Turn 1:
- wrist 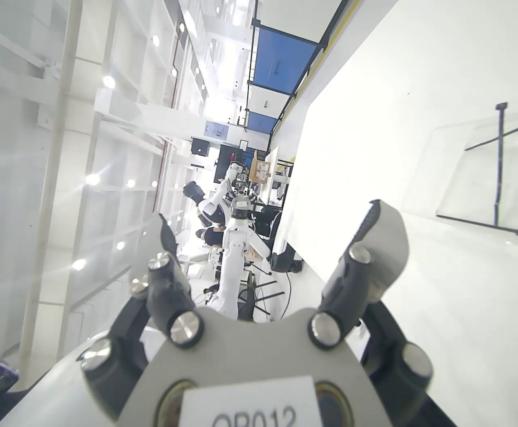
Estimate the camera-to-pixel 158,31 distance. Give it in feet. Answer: 13.7
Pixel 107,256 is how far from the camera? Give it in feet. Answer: 14.3
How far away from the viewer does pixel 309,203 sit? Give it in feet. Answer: 1.9
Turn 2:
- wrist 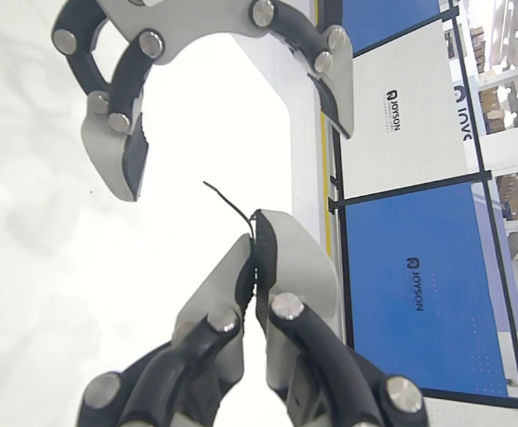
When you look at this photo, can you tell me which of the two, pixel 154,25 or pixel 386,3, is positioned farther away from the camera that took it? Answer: pixel 386,3
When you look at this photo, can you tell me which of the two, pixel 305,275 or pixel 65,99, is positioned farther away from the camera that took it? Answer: pixel 65,99
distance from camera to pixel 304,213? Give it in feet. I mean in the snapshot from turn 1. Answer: 2.0
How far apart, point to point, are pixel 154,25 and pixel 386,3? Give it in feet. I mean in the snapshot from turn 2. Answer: 11.1
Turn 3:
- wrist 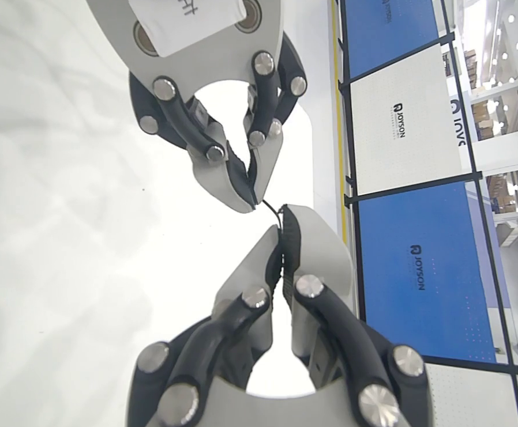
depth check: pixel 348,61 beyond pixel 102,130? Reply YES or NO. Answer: YES.
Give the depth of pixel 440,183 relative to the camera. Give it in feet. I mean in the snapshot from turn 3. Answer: 6.6
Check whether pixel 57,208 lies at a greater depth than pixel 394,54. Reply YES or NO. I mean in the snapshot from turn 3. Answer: NO.
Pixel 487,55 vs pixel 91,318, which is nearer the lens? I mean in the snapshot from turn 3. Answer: pixel 91,318
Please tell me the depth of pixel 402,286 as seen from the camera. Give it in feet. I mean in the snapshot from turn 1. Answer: 0.8
